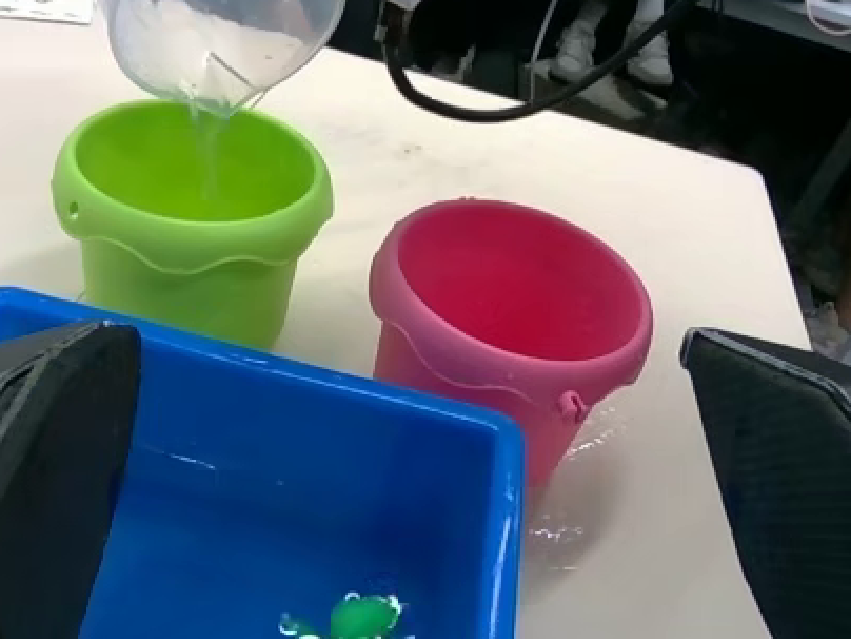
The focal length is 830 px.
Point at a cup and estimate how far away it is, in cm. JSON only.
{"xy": [245, 195], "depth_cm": 38.3}
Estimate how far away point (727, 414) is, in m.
0.089
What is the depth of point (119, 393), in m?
0.090
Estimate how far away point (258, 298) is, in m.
0.336
